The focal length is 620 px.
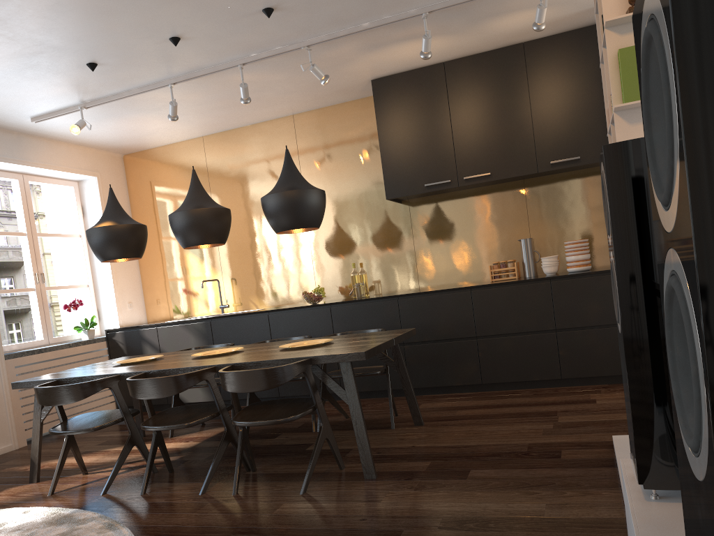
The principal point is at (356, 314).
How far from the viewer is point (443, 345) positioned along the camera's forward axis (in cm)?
519

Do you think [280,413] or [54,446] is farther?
[54,446]

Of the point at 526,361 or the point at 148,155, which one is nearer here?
the point at 526,361

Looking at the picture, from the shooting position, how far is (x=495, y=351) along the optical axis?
5046mm

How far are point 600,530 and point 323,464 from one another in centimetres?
174

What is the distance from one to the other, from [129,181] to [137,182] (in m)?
0.11

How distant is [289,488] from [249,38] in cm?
299

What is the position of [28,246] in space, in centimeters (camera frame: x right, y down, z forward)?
(-314, -65, 590)

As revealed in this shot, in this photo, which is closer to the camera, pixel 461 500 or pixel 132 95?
pixel 461 500

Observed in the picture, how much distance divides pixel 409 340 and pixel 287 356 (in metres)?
1.98

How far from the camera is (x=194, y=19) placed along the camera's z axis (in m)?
3.83

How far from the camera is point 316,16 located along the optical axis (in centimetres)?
401

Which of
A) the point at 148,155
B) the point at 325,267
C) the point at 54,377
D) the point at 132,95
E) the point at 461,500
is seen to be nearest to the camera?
the point at 461,500

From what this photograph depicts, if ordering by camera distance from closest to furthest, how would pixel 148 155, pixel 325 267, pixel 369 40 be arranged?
pixel 369 40 < pixel 325 267 < pixel 148 155

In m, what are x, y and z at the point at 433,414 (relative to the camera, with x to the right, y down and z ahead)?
(0.57, 0.74, 4.57)

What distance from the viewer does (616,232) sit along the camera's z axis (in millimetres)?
1692

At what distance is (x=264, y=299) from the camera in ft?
21.3

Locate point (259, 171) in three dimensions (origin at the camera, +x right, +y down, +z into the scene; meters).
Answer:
(-1.01, -1.48, 6.39)

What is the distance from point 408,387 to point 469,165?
6.84 ft

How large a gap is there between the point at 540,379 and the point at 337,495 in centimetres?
247

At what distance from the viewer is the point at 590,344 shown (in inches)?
189

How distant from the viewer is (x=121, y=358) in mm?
4952

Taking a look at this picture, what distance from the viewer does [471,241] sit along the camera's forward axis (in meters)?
5.72
